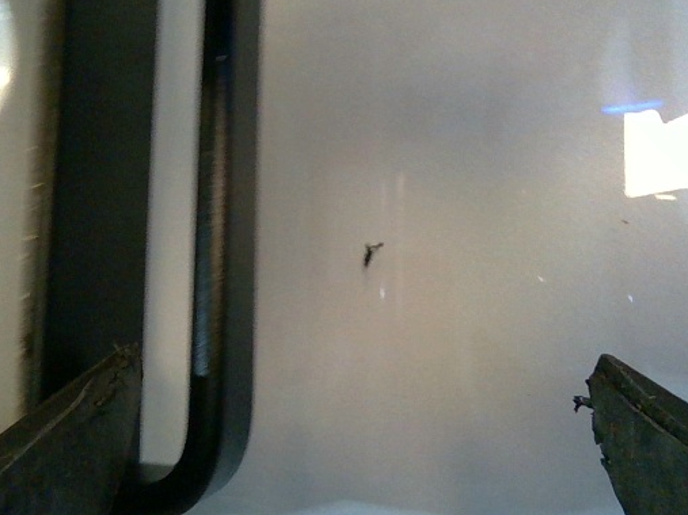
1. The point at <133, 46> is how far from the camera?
Roughly 10.3 cm from the viewpoint.
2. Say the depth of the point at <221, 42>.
The camera is 10.4 cm from the point at <221, 42>.
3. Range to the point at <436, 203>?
26.1 cm or so.
